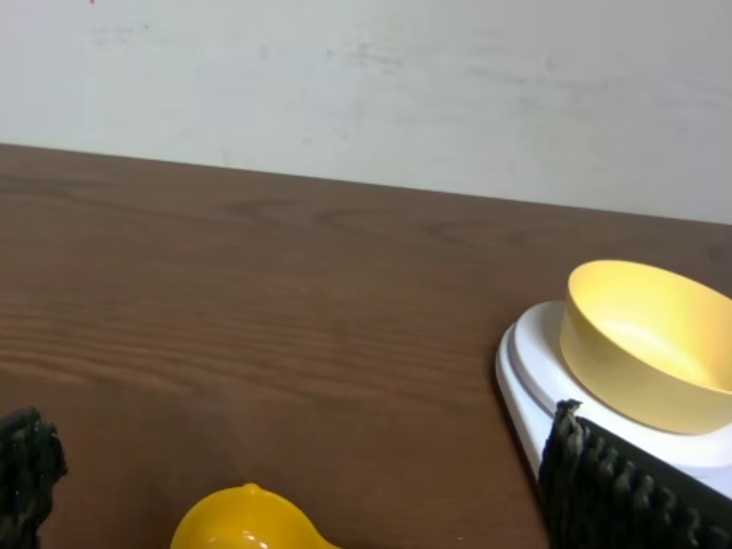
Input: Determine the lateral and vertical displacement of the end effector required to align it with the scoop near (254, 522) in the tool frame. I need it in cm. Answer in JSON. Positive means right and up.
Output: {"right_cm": -2.2, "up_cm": -12.9}
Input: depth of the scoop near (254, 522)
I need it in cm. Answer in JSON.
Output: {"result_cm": 22.5}
